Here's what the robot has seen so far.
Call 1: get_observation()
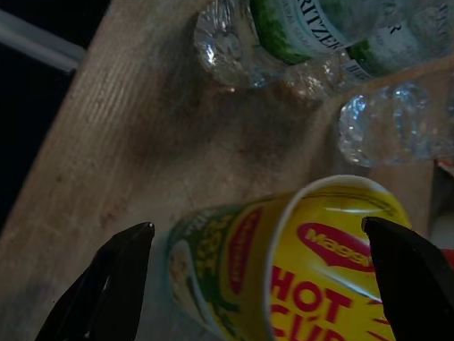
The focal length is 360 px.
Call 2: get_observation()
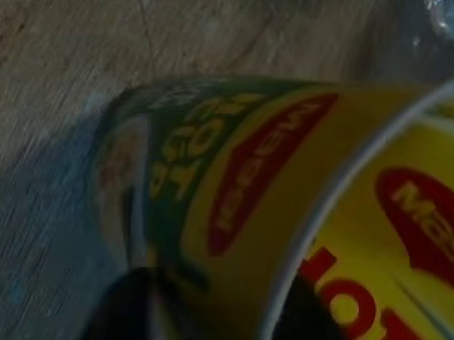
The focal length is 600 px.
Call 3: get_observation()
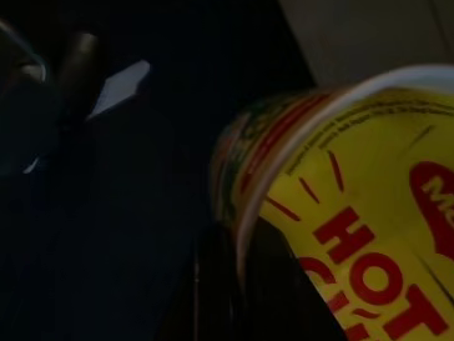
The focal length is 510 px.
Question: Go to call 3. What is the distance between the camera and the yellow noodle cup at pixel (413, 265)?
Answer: 0.131 m.

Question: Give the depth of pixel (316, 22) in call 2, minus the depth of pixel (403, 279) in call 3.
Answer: 0.130 m.

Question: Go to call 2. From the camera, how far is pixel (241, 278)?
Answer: 0.080 m.

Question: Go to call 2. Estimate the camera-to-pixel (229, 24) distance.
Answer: 0.234 m.

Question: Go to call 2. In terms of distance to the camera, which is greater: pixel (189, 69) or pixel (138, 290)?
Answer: Pixel (189, 69).

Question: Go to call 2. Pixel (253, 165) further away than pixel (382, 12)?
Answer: No.

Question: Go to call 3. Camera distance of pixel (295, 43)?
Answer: 0.656 m.

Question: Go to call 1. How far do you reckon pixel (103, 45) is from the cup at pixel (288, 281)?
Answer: 0.170 m.

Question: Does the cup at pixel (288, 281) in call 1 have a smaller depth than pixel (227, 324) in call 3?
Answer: No.

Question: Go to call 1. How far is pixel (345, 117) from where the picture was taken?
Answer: 0.313 m.

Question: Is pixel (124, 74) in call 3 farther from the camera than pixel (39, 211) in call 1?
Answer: Yes.

